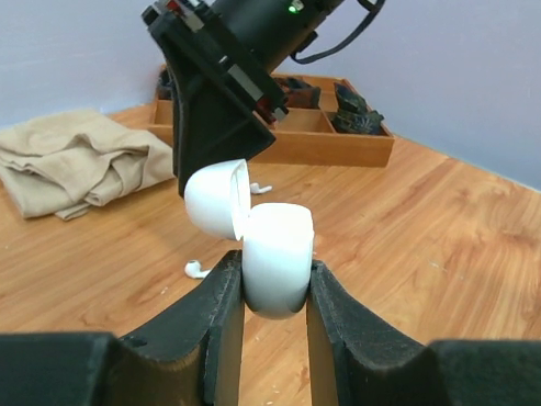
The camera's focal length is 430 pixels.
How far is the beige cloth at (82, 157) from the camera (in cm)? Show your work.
Physical size: about 17.3 cm
Edge pixels: (3, 185), (153, 134)
Size in pixels = sqrt((153 - 3)^2 + (185 - 134)^2) = 158 px
Depth = focal length * physical size / size in pixels = 430 * 17.3 / 158 = 47.1 cm
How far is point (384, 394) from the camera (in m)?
0.047
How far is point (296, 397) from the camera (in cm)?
32.2
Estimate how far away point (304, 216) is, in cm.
12.6
